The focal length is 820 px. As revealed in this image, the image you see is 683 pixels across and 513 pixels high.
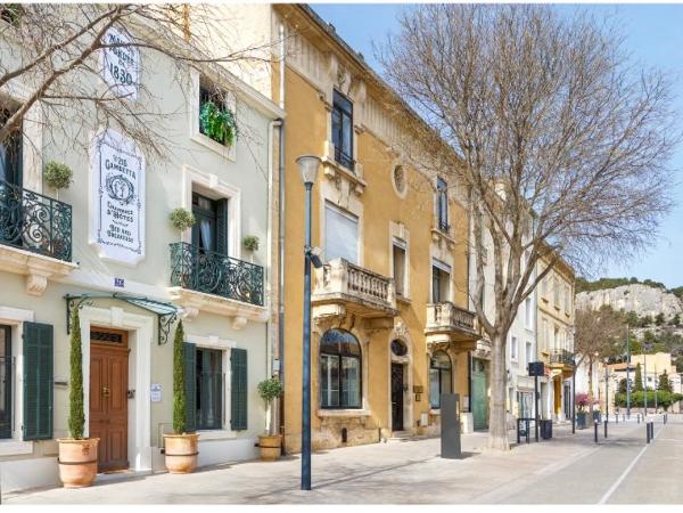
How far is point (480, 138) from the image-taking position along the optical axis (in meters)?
20.6

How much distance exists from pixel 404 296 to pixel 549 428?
6744mm

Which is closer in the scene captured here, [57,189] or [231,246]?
[57,189]

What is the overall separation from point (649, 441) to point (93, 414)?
19502 mm

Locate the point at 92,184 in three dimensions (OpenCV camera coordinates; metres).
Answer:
(-4.15, -1.21, 13.75)

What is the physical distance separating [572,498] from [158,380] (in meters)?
7.54

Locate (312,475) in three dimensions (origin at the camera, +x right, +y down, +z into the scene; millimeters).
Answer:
(-515, 3888, 14609)

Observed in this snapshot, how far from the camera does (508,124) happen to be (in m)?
20.2

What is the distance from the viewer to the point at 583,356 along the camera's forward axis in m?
47.3

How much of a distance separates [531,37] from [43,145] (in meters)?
12.0

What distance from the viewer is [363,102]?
24328 millimetres

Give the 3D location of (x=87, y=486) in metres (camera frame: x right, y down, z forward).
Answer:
(-3.78, 3.41, 12.24)

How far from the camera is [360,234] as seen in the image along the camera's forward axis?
23547 millimetres

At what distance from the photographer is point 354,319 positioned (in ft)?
74.5

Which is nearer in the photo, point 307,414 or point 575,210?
point 307,414

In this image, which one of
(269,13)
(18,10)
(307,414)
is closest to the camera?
(18,10)

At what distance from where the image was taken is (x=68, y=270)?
41.5ft

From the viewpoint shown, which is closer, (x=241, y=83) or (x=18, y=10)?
(x=18, y=10)

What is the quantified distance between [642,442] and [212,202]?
56.6 feet

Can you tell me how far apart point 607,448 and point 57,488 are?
654 inches

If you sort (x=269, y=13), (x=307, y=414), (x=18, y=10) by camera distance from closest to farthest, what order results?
(x=18, y=10) → (x=307, y=414) → (x=269, y=13)

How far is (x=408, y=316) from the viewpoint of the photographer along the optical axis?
26.6 meters

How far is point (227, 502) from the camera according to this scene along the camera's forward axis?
11.1 metres
